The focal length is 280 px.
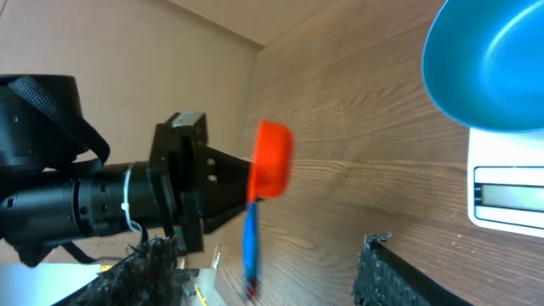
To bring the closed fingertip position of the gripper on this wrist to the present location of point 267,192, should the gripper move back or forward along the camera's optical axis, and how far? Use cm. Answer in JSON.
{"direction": "forward", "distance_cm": 11.7}

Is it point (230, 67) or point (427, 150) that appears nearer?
point (427, 150)

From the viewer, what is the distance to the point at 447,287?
0.308m

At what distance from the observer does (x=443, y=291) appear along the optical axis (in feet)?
0.198

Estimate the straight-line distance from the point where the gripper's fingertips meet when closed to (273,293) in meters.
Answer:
0.567

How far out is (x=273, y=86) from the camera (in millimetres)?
795

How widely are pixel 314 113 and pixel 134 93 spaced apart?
51.4 centimetres

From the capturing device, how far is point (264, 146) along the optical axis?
8.09 inches

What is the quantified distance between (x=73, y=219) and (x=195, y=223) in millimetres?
82

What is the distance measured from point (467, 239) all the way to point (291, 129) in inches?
16.67

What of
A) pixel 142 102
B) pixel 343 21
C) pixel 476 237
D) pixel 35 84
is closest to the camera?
pixel 35 84

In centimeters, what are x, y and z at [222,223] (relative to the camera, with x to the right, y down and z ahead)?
(-3.8, 5.8, 22.3)

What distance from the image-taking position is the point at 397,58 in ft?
1.421

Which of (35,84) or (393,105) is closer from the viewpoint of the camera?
(35,84)

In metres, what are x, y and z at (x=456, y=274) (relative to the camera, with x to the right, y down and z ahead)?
(0.206, 0.137, 0.303)

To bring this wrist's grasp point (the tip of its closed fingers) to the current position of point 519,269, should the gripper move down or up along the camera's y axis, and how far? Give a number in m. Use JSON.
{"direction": "down", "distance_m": 0.076}

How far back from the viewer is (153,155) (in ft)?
0.616

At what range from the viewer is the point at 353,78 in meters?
0.511

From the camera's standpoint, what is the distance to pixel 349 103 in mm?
505

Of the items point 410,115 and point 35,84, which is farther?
point 410,115

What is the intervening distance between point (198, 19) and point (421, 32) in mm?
648

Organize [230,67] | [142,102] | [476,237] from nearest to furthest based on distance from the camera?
[476,237] < [142,102] < [230,67]

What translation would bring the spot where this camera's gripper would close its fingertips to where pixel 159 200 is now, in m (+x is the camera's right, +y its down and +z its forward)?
(-0.077, -0.001, 0.097)

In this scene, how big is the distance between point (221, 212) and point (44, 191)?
123 mm

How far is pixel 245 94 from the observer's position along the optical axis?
0.928 metres

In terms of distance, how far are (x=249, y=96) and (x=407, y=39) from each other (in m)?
0.581

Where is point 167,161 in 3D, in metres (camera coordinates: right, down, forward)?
(-0.069, 0.006, 0.186)
